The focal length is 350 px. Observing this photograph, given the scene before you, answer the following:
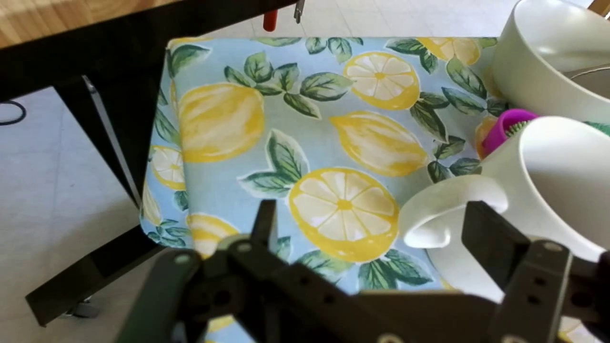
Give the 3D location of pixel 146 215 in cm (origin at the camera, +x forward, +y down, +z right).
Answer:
(51.7, 6.4, -23.7)

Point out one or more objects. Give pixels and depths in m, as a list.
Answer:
- deep off-white bowl (519, 72): 0.311 m
- table (225, 191): 0.231 m
- purple cup (501, 131): 0.279 m
- white mug (517, 191): 0.167 m
- cloth (310, 128): 0.277 m

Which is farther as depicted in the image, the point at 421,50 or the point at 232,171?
the point at 421,50

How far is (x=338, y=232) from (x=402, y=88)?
6.66 inches

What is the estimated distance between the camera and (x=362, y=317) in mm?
76

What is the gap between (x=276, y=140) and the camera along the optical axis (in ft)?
0.867

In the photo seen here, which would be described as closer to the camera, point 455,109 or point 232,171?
point 232,171

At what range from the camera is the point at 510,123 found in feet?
0.972

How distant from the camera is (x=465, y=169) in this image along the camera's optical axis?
292 mm

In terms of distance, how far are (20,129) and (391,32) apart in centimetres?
152.7

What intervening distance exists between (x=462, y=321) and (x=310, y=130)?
0.673 feet

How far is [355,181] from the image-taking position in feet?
0.851

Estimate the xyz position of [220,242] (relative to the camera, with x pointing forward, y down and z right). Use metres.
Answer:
(0.210, 0.043, -0.052)

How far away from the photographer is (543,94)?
299mm

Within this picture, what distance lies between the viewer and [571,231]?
152 mm

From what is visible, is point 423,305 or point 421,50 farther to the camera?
point 421,50

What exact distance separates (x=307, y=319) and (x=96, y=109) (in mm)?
473

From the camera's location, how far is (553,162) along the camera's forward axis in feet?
0.695
